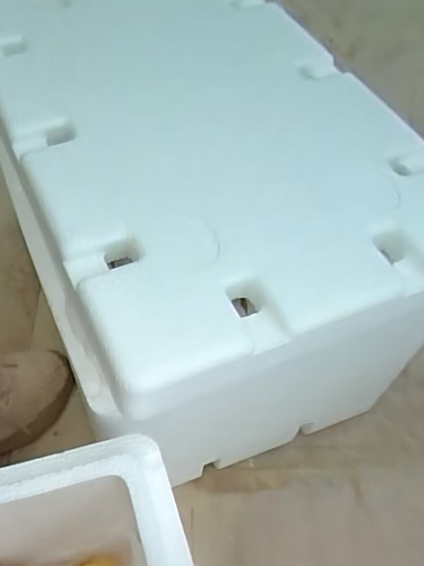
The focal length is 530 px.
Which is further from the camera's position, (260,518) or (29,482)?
(260,518)

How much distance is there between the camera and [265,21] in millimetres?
550

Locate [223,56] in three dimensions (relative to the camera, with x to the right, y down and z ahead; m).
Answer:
(0.009, -0.234, 0.579)

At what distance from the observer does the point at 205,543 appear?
48.9 centimetres

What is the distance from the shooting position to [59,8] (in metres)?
0.526

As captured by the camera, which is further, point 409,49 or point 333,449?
point 409,49

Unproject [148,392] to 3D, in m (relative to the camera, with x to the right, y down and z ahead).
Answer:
(-0.036, 0.062, 0.286)

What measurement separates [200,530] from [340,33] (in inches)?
41.92

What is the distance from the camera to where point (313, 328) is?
0.322 m

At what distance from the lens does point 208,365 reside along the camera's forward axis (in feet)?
0.978

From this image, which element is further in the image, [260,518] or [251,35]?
[251,35]

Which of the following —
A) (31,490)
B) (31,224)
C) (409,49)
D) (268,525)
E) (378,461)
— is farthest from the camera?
(409,49)

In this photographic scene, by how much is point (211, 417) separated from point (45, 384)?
25.6 centimetres

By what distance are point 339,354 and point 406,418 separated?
220 millimetres

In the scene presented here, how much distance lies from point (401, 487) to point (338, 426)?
8.5cm

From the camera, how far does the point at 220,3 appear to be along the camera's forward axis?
56.0 cm

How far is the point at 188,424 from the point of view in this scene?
0.349 meters

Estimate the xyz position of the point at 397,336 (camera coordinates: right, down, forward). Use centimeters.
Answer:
(13.9, 4.3, 41.7)

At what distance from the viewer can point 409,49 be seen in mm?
1063

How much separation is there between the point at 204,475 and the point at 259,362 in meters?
0.258

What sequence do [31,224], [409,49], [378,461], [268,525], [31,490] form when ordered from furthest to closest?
1. [409,49]
2. [378,461]
3. [268,525]
4. [31,224]
5. [31,490]

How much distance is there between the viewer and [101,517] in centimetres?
36.9

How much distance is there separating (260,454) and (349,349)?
0.218 metres
